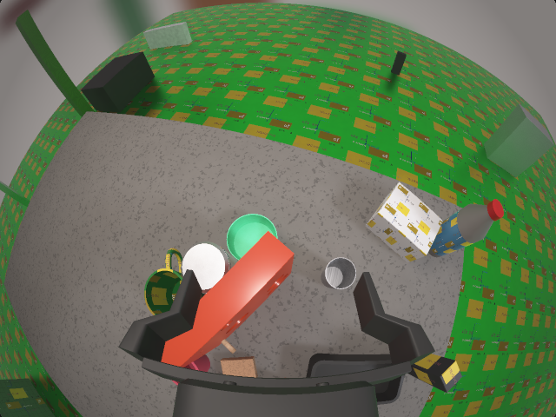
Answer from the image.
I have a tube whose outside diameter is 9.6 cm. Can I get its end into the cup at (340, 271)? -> No
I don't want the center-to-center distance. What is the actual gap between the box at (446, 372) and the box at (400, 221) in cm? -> ~16.6 cm
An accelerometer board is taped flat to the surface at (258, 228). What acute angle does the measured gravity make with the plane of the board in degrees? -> ~90°
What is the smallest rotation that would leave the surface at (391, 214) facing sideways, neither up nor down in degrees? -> ~90°
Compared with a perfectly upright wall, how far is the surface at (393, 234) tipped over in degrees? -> ~0°
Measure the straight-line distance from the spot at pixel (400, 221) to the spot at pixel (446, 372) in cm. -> ~24.8 cm
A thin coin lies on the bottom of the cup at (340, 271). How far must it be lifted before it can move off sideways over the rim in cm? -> ~6.1 cm
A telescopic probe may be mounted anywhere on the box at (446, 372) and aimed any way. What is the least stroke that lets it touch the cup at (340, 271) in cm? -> ~18.5 cm
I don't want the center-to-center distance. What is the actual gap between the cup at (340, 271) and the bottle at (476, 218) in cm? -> ~18.6 cm
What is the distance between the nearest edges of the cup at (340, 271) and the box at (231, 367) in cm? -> ~17.1 cm
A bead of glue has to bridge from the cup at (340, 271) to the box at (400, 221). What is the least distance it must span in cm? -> ~9.3 cm
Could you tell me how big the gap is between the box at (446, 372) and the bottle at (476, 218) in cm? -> ~18.5 cm
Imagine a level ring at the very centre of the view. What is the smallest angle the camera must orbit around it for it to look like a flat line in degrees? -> ~67°
